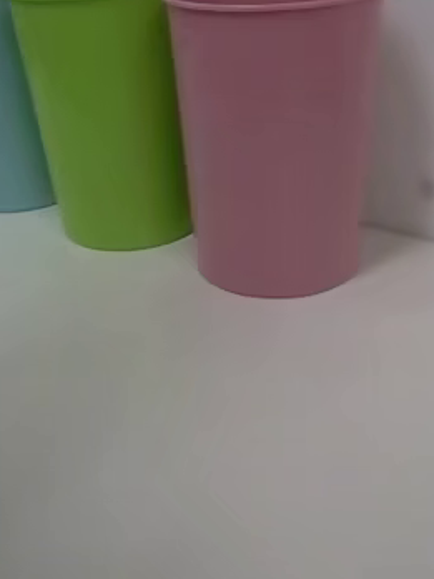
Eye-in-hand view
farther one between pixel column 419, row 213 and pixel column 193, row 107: pixel column 419, row 213
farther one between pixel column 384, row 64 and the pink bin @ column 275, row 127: pixel column 384, row 64
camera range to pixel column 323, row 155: 0.496 m
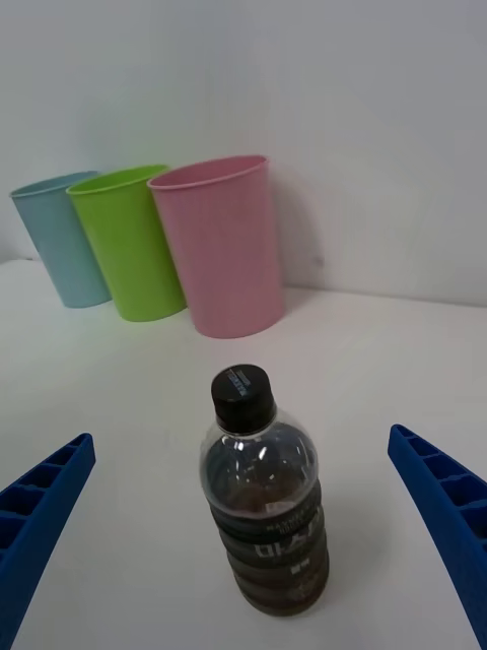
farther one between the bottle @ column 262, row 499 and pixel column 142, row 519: pixel column 142, row 519
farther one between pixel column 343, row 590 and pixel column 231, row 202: pixel column 231, row 202
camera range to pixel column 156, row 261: 0.621 m
